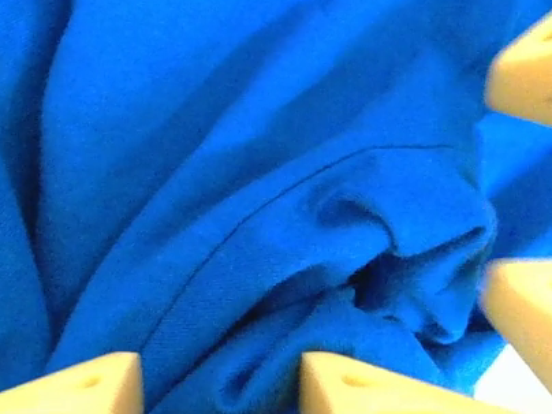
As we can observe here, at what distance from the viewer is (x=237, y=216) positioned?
10.4cm

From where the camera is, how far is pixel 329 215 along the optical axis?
0.349 ft

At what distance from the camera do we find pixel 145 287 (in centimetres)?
9.9

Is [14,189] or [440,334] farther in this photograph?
[440,334]

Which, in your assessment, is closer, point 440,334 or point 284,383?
point 284,383

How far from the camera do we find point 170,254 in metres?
0.101

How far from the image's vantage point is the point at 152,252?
103mm

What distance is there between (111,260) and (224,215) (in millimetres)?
24

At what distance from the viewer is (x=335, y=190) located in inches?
4.27

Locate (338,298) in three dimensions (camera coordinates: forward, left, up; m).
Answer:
(0.106, -0.012, -0.017)

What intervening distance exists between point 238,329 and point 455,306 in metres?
0.051

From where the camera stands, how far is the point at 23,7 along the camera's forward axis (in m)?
0.092

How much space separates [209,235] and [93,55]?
1.57 inches

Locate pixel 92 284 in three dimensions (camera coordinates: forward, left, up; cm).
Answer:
(10.1, 3.6, -1.5)

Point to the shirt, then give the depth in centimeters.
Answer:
(239, 381), 9.4 centimeters

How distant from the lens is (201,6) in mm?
100
